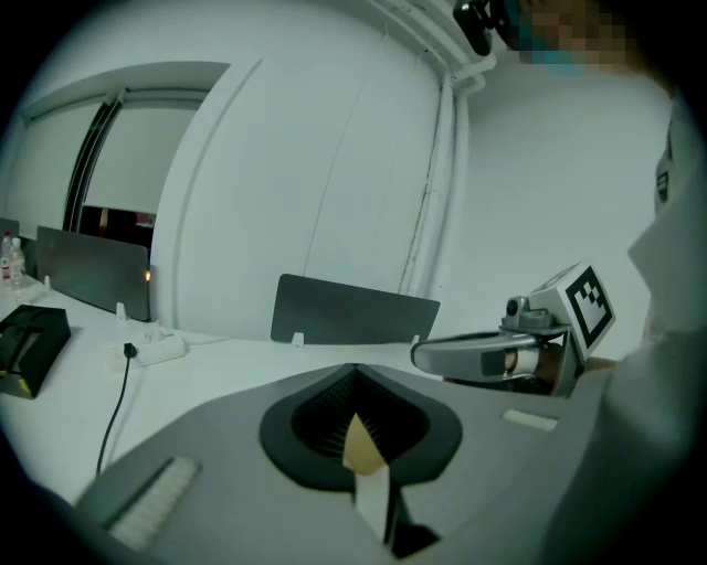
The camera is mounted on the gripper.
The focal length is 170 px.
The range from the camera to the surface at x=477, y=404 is 47 mm.
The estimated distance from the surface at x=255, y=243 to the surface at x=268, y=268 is 102 mm.
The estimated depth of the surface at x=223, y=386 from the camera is 292 mm.
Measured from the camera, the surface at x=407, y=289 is 819 mm away.
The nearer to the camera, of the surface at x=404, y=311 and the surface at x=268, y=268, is the surface at x=268, y=268.
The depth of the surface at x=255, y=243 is 529 mm.
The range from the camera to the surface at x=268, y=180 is 497 mm.
